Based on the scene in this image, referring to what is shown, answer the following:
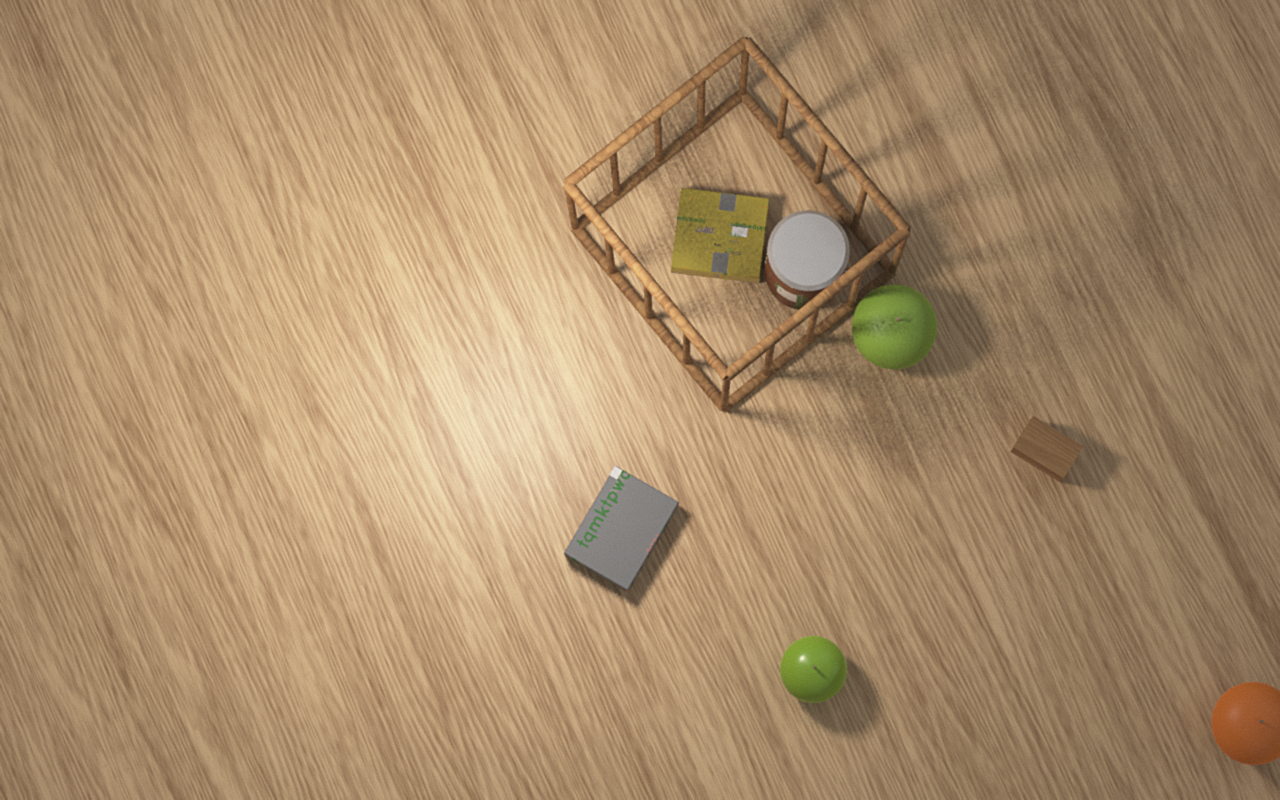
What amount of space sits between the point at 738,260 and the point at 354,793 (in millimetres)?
603

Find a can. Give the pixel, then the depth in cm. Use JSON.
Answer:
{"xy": [805, 257], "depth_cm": 281.1}

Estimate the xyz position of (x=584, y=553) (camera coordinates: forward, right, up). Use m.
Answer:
(2.857, -0.051, -0.140)

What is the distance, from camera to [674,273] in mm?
2923

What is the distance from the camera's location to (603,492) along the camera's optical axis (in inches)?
112.79

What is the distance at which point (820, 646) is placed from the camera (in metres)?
2.820

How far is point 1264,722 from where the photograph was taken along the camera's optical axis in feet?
9.142

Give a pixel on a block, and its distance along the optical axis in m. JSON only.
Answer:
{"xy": [1046, 449], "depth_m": 2.862}

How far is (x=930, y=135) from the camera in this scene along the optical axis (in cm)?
293.9

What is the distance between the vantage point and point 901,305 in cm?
284.4

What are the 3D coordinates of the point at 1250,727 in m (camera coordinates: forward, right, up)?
(2.787, 0.544, -0.292)

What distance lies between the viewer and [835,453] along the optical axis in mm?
2896

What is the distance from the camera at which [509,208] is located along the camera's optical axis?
115.52 inches

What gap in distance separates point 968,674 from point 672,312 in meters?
0.453

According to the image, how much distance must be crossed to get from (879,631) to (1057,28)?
0.595m

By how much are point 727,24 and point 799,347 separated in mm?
318
